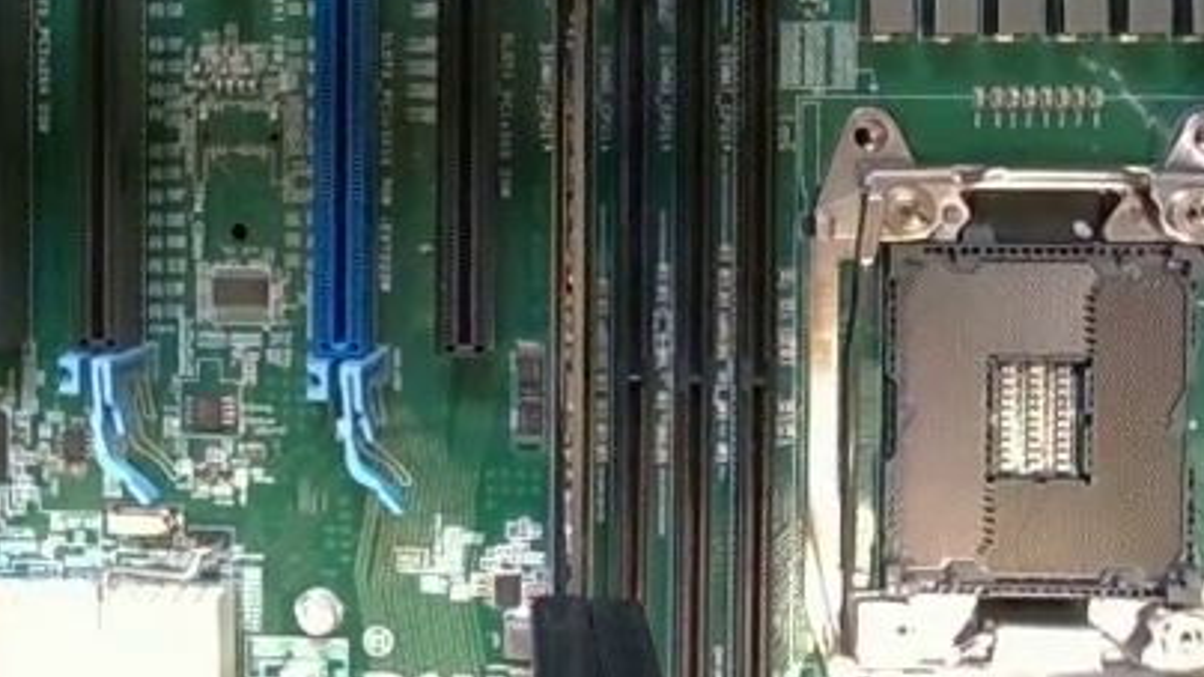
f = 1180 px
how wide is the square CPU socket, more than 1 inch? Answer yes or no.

Yes

